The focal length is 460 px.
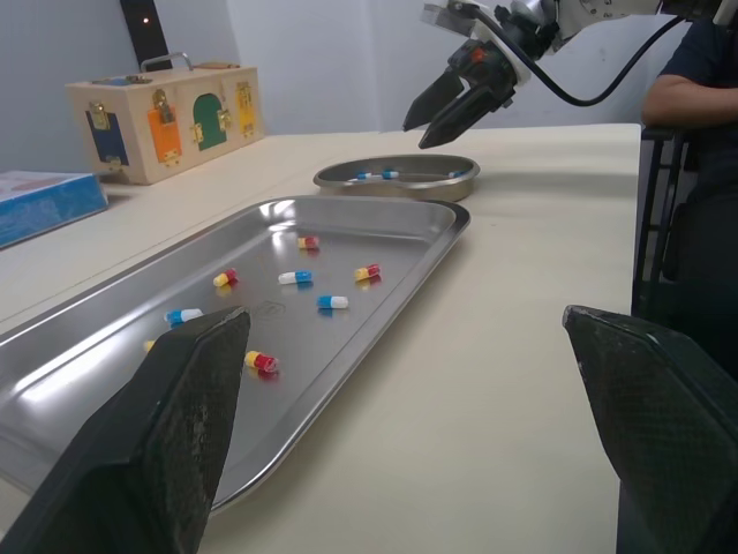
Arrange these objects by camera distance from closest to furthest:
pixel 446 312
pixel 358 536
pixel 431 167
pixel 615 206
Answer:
pixel 358 536 < pixel 446 312 < pixel 615 206 < pixel 431 167

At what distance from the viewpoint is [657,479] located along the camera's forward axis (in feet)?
0.230

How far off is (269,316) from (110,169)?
553mm

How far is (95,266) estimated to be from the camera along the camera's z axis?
0.402 m

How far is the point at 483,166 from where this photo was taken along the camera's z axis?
0.503 meters

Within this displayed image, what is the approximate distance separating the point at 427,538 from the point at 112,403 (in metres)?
0.120

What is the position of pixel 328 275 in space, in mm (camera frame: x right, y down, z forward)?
(-31, -3, 323)

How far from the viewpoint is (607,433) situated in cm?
8.6

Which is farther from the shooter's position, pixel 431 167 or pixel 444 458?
pixel 431 167

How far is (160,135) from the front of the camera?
652 mm

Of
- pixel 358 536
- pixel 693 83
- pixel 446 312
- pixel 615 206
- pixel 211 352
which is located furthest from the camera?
pixel 693 83

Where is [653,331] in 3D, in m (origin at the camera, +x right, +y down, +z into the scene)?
(0.048, 0.009, 0.076)

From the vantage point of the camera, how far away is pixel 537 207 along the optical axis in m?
0.383

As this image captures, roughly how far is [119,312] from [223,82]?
584mm

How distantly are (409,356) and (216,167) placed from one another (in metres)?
0.575

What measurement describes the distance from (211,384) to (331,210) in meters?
0.332

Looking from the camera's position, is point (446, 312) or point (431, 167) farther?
point (431, 167)

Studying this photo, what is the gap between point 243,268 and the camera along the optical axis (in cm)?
35.4

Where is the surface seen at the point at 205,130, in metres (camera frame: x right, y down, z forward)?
(-0.269, -0.241, 0.735)

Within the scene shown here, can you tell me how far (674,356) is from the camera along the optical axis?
2.76 inches

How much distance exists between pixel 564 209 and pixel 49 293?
0.425 metres

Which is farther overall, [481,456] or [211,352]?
[481,456]

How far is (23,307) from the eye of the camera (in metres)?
0.343
